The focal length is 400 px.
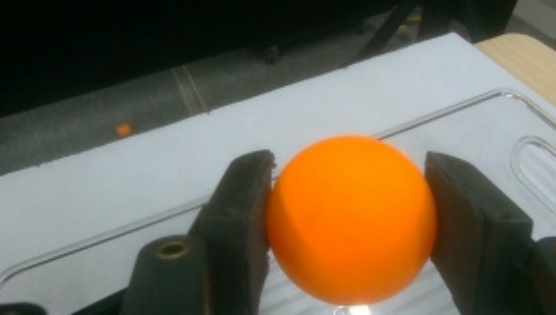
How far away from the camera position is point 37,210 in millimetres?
271

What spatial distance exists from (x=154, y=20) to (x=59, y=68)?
29.7cm

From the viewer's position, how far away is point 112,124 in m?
1.281

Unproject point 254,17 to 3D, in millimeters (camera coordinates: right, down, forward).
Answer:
(-73, -446, 1264)

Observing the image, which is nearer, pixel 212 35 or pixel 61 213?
pixel 61 213

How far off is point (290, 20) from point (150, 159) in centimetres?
113.6

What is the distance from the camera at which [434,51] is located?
1.181 feet

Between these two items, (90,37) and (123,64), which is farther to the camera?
(123,64)

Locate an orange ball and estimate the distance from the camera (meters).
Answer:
[349,217], 0.069 meters

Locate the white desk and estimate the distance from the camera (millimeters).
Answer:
(62, 201), 276 millimeters

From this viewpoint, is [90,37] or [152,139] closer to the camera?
[152,139]

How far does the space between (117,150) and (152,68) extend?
1.047m

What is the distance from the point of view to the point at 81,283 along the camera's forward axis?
0.767 ft

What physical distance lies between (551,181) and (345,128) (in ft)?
0.481

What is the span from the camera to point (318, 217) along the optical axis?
7.1 centimetres

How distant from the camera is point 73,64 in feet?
3.835

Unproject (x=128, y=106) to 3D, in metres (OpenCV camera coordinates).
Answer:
(-0.483, -0.167, 1.331)

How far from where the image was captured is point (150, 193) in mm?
275

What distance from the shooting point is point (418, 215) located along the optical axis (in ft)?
0.235
